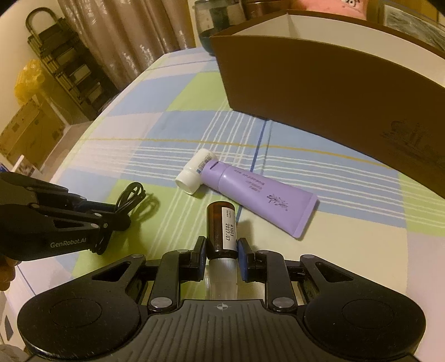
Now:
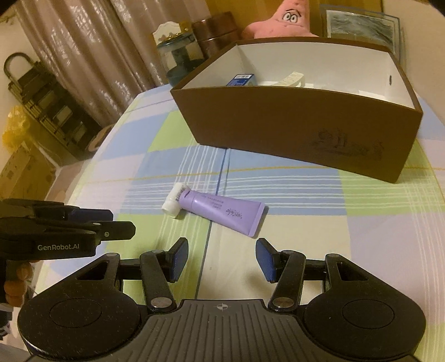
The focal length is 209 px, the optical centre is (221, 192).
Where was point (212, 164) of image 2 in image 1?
[247, 135]
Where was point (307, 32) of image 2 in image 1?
[365, 19]
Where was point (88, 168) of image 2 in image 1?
[94, 124]
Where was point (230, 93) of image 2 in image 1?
[293, 46]
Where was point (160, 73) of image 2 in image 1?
[188, 42]
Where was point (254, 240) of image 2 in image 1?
[298, 242]
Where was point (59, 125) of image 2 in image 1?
[75, 83]
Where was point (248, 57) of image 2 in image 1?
[299, 30]
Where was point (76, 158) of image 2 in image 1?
[87, 118]
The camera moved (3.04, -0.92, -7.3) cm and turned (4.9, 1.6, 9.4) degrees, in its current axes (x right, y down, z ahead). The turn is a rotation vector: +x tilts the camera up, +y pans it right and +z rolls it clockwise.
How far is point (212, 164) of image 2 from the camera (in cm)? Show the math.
Match in image 1: (247, 135)
Lens distortion: small
Without the rotation = (247, 135) rotated by (-4.9, -1.6, -9.4) degrees = (233, 151)
Shift in x = 233 - 212 = 21 px
Pixels from centre = 233 - 221 = 12 px
Depth = (focal length * move right - pixels from centre * move ahead) / shift = (209 * 3.04 - 12 * (-7.3)) / 21 = (635.36 - (-87.6)) / 21 = 722.96 / 21 = 34.4 cm
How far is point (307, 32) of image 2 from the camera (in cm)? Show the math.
Match in image 1: (365, 19)
Lens distortion: too large to triangulate
Estimated depth ~ 34.8 cm
